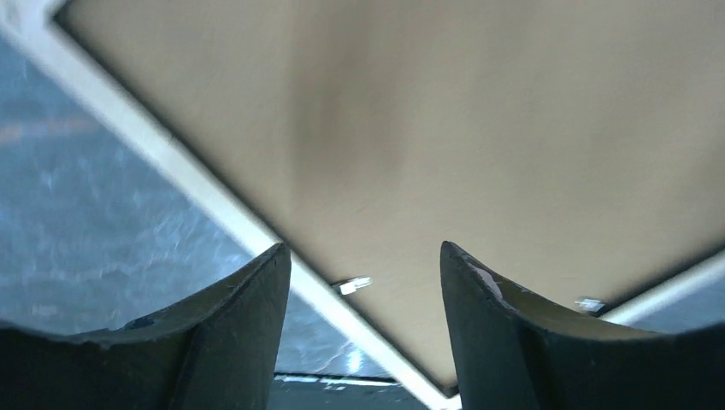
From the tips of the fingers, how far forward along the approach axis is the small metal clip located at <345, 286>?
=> Looks like 2.6 cm.
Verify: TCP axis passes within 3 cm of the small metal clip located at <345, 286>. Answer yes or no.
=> no
